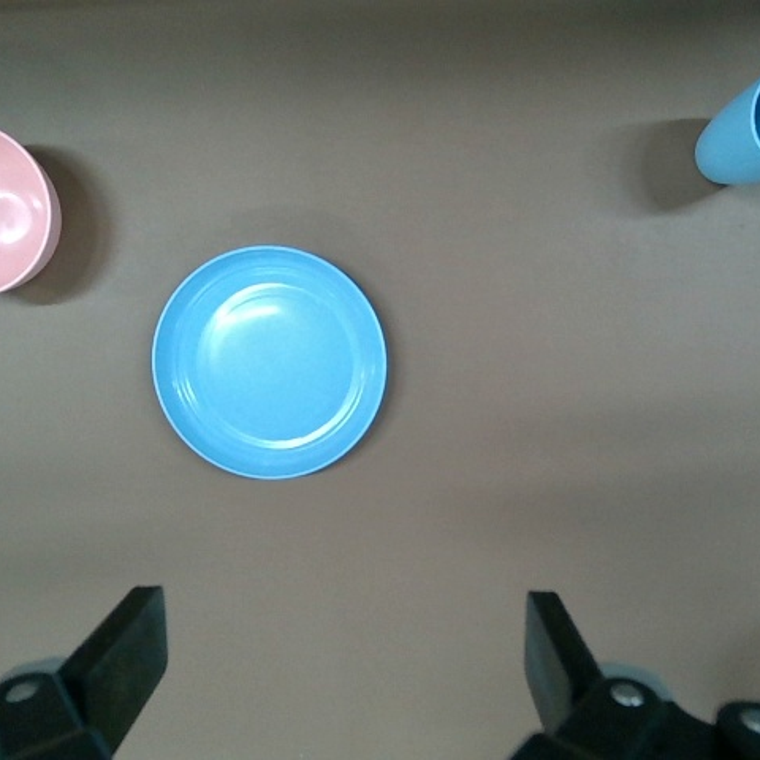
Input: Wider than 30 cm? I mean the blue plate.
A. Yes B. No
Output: B
